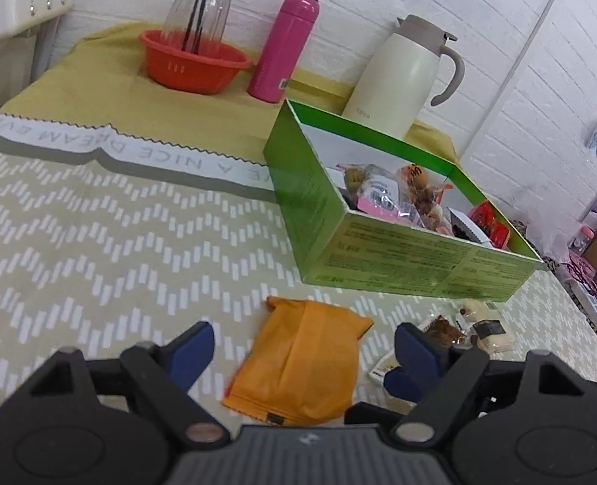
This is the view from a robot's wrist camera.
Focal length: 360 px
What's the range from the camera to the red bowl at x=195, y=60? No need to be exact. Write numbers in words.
Forty-four centimetres.
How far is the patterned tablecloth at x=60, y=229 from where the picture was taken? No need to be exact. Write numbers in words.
Twenty-one centimetres.
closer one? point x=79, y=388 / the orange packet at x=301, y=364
Point x=79, y=388.
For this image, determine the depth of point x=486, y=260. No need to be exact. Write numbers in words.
Thirty-one centimetres.
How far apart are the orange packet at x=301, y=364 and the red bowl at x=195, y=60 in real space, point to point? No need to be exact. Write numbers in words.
Forty-three centimetres.
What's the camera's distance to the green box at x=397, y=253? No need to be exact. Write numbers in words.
Twenty-seven centimetres.
